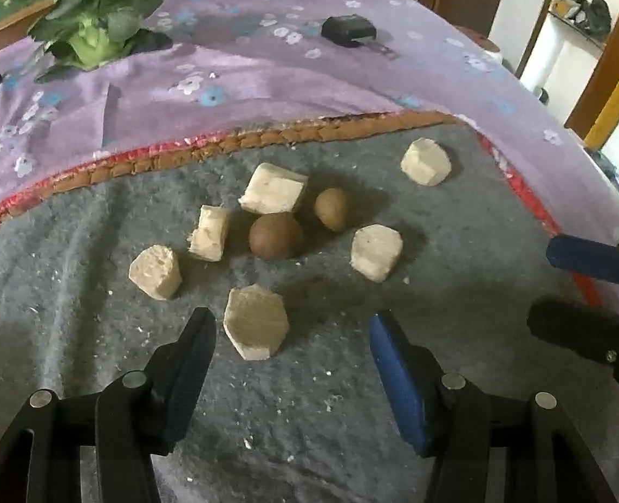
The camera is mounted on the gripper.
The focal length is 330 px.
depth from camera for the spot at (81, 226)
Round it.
roughly 6 in
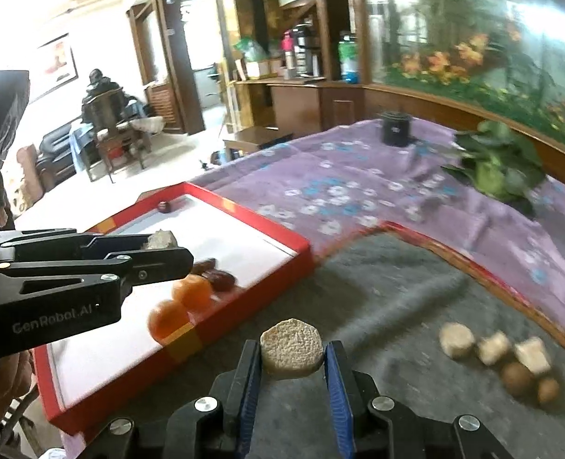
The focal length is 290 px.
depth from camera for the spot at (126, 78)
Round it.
roughly 144 in
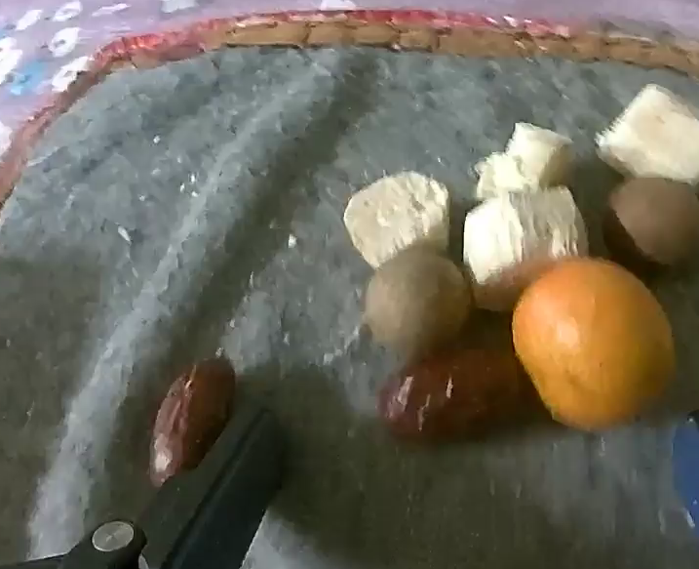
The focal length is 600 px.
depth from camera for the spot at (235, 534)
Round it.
roughly 4 in
